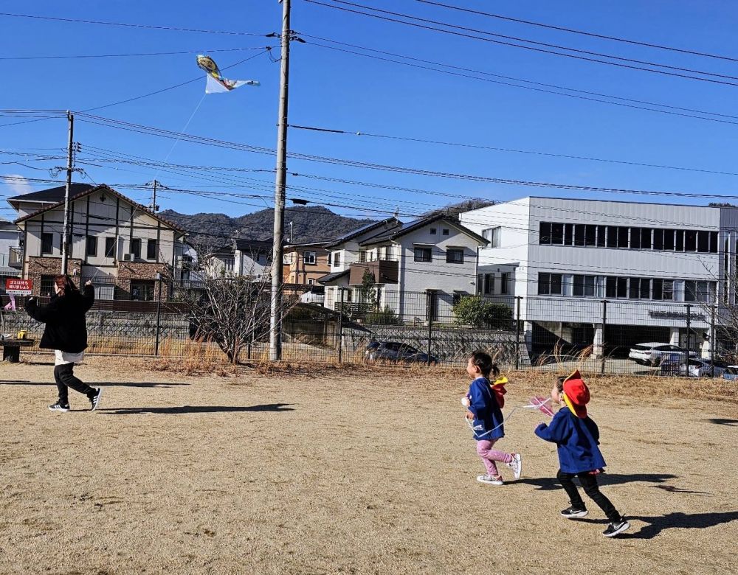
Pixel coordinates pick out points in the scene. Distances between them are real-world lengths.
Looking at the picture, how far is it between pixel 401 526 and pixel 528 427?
16.8ft

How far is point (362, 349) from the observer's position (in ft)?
61.0

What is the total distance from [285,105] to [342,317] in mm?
6189

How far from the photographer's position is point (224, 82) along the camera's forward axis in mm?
18891

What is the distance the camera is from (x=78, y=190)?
50.8 metres

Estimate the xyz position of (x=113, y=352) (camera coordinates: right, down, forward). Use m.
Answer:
(-6.69, 1.69, 17.56)

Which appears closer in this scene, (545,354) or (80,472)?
(80,472)

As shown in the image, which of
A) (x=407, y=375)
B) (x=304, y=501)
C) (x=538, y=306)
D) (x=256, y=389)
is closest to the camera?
(x=304, y=501)

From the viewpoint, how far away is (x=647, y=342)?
3148cm

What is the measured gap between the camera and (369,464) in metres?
6.54

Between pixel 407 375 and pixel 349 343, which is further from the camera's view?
pixel 349 343

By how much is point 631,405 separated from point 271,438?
7909 mm

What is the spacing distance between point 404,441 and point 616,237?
126 feet

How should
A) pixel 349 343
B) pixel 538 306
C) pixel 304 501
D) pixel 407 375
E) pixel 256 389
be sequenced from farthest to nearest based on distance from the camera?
pixel 538 306 → pixel 349 343 → pixel 407 375 → pixel 256 389 → pixel 304 501

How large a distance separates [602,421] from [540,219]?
33105 mm

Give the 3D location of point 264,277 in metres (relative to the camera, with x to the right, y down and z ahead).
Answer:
(-2.60, -0.25, 16.70)

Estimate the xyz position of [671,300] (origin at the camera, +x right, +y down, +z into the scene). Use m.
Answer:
(19.35, 0.83, 42.97)

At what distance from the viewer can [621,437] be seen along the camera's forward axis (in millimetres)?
8914

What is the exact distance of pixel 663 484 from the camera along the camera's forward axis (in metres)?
6.36

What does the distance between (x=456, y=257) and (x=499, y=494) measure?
37650 millimetres

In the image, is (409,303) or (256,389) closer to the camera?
(256,389)

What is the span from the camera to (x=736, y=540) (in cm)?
479

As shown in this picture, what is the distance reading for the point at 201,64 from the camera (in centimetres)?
1894
